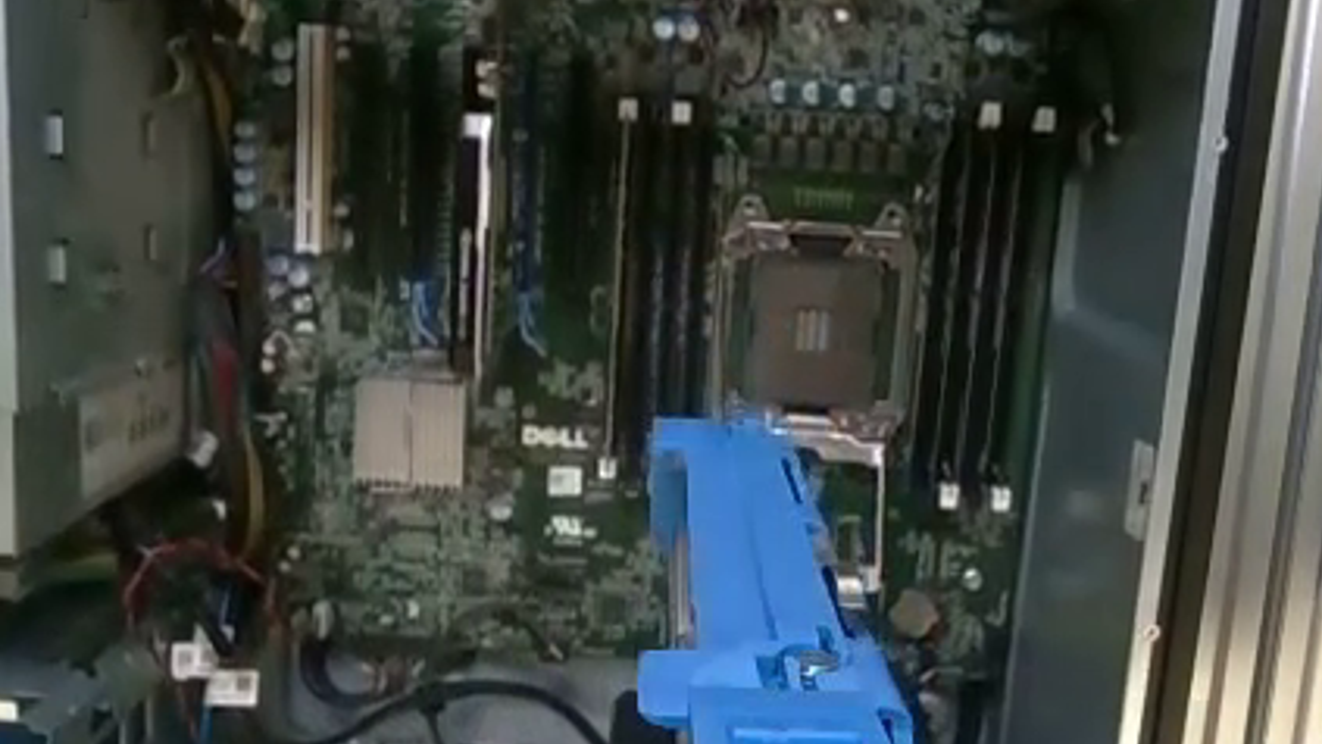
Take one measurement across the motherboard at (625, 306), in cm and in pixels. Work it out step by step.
True span: about 31.1 cm
Edges: (262, 315), (1046, 297)
Span in the image = sqrt((1046 - 262)^2 + (315 - 297)^2) = 784 px
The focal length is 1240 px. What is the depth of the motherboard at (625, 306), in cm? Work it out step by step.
Depth = focal length * true span / span in the image = 1240 * 31.1 / 784 = 49.2 cm
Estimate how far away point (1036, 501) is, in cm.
49.6
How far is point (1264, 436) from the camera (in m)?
0.526
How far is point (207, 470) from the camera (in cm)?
49.1
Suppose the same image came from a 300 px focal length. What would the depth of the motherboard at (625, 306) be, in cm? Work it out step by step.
Depth = focal length * true span / span in the image = 300 * 31.1 / 784 = 11.9 cm
